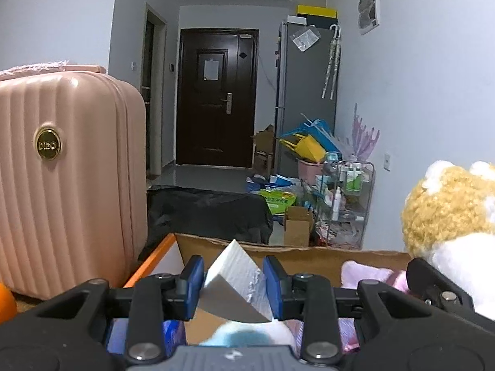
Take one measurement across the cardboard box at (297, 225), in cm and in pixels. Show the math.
Actual size: about 18.5 cm
Endpoints: (284, 225), (312, 227)
Size in the image = sqrt((312 - 284)^2 + (227 - 225)^2) = 28 px
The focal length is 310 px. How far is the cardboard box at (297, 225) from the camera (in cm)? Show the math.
Depth = focal length * actual size / size in the image = 310 * 18.5 / 28 = 204.8 cm
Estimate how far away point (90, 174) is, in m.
0.23
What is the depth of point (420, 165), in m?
1.22
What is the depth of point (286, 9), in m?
3.91
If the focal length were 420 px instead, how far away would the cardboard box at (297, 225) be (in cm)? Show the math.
Depth = focal length * actual size / size in the image = 420 * 18.5 / 28 = 277.5 cm
